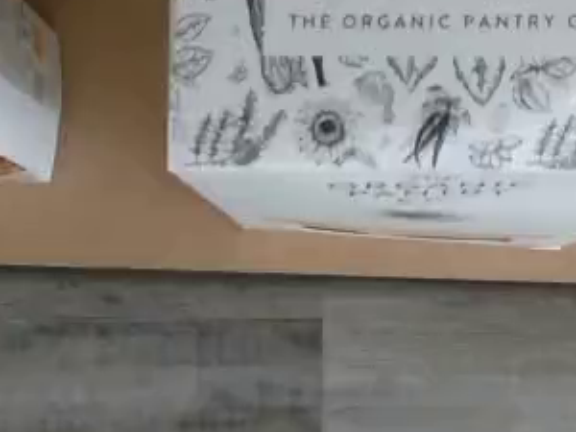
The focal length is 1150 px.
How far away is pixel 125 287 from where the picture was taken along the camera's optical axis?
1.672 feet

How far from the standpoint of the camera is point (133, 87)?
441 millimetres

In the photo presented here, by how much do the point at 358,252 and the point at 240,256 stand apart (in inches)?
1.75

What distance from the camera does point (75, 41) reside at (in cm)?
44.4

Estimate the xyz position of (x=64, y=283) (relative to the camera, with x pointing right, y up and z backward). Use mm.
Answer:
(-99, -30, -512)

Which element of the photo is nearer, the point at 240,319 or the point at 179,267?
the point at 179,267

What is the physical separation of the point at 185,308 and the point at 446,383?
0.388ft

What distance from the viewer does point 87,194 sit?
1.440ft

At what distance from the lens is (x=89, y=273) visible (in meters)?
0.511

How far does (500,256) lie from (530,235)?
2.21 inches

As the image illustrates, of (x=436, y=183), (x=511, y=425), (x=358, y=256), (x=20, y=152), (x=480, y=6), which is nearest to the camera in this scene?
(x=480, y=6)

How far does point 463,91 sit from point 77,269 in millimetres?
300

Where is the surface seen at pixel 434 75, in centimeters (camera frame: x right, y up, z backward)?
(3.1, 3.0, -24.6)

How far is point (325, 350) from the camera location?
502mm

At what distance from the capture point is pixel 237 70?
25.1 cm

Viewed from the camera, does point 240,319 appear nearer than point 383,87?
No

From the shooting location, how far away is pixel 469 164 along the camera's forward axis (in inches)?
9.82

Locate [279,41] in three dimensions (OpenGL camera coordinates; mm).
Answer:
(-2, 38, -250)

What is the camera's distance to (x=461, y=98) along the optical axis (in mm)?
246

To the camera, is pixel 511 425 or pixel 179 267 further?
pixel 511 425

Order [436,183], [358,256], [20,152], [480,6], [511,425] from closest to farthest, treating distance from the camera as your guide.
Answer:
1. [480,6]
2. [436,183]
3. [20,152]
4. [358,256]
5. [511,425]

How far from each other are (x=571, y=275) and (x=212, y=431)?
17.2 cm

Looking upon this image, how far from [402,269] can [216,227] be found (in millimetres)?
72
